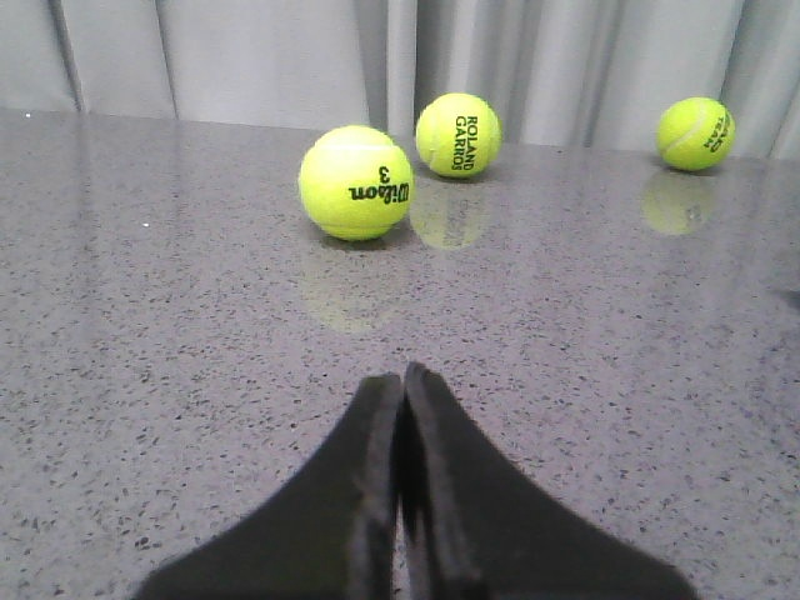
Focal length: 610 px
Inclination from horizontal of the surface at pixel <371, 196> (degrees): 84
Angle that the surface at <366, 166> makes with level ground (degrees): 55
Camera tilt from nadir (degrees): 61
